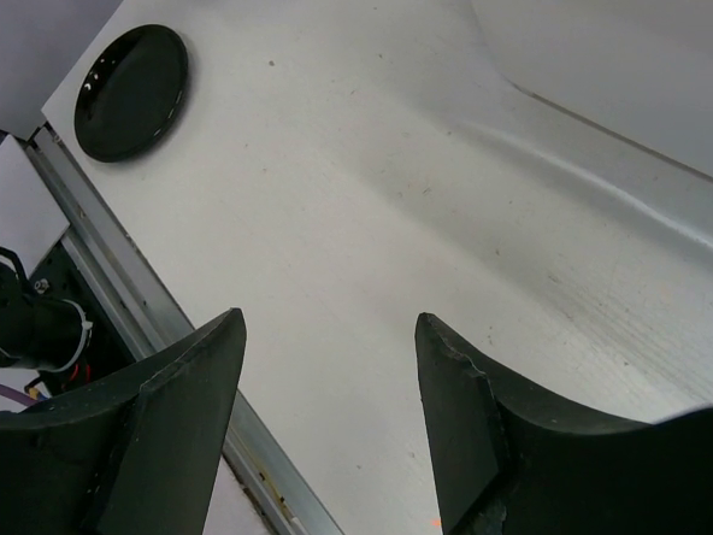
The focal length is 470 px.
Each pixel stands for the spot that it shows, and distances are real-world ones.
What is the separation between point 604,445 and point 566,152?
297 mm

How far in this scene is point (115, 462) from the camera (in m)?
0.068

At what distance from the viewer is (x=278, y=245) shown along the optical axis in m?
0.374

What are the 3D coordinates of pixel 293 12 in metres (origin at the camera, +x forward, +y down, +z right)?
(0.427, -0.231, -0.058)

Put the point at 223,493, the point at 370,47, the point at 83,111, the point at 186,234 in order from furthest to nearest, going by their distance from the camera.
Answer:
the point at 83,111 > the point at 186,234 > the point at 370,47 > the point at 223,493

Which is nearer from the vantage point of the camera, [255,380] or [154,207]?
[255,380]

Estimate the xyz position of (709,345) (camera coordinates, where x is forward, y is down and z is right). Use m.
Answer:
(0.251, 0.041, 0.188)

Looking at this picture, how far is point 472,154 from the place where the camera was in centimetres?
32.8

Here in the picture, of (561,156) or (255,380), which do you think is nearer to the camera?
(561,156)

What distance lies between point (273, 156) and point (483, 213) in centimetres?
18.4

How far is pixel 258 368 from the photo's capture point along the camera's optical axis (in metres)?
0.355

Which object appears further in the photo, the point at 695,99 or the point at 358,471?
the point at 358,471

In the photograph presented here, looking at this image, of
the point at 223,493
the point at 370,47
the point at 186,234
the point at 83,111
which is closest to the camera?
the point at 223,493

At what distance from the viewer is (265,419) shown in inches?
13.44

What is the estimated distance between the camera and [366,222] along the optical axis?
0.348 meters

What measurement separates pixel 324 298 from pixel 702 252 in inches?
9.20

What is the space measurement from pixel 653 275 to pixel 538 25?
0.496ft

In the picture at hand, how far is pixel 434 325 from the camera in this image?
0.424ft

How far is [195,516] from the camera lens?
0.104 m

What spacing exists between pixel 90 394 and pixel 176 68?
0.452 m

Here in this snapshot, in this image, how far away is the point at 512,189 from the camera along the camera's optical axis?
12.26 inches

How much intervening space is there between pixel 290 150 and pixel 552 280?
228mm

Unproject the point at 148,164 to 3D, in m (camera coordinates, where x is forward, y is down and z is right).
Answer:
(0.456, -0.101, -0.203)
